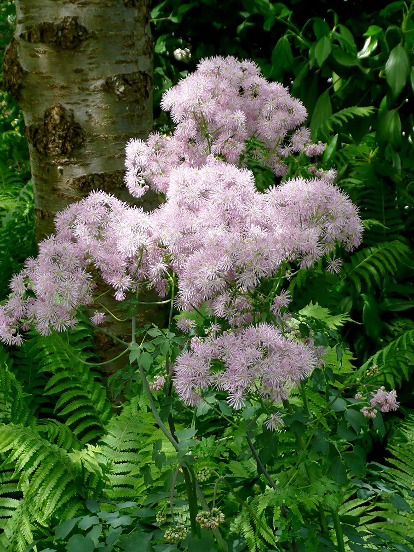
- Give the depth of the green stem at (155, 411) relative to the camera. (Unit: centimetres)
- 68 centimetres.
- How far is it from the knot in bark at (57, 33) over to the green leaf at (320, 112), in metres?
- 0.45 metres.
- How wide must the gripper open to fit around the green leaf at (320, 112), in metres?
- 0.03 metres.
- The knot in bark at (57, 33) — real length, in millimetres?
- 77 millimetres.
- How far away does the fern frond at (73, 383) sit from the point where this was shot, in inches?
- 38 inches.
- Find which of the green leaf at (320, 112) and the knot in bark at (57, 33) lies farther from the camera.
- The green leaf.
